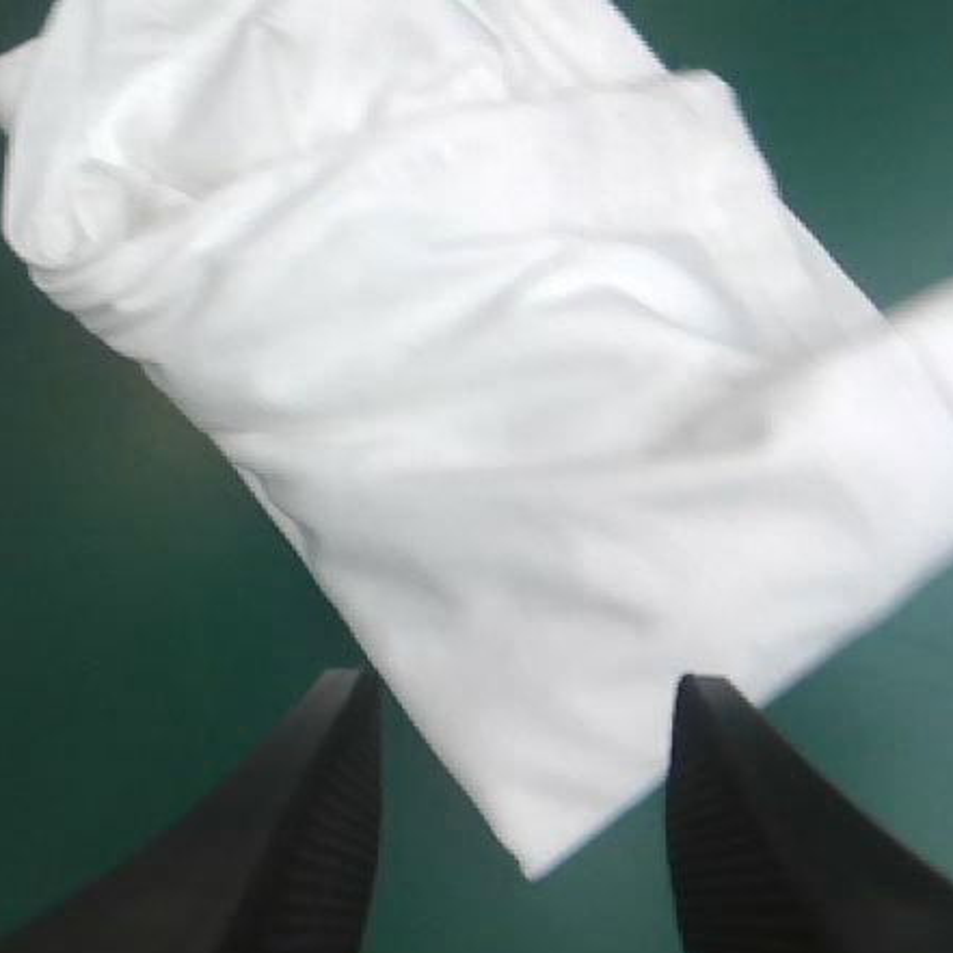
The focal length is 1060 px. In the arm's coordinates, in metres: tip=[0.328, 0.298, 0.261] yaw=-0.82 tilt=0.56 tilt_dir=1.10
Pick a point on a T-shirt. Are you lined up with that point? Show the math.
T-shirt: at (515, 413)
Going straight down, the gripper lands at: (640, 695)
Offset right in the picture: about -0.034 m
Offset up in the picture: about 0.072 m
Picture right, in the arm's axes = (cos(yaw), sin(yaw)) = (cos(-0.82), sin(-0.82)) = (0.682, -0.731)
Picture up, in the arm's axes = (-sin(yaw), cos(yaw)) = (0.731, 0.682)
Move = offset right * picture right + offset up * picture up = -0.034 * (0.682, -0.731) + 0.072 * (0.731, 0.682) = (0.029, 0.074) m
Goal = tip + move = (0.328, 0.298) + (0.029, 0.074) = (0.357, 0.372) m
Length of the move = sqrt(0.029^2 + 0.074^2) = 0.079 m
Lined up (within 0.02 m)? 0.079 >= 0.02, so no
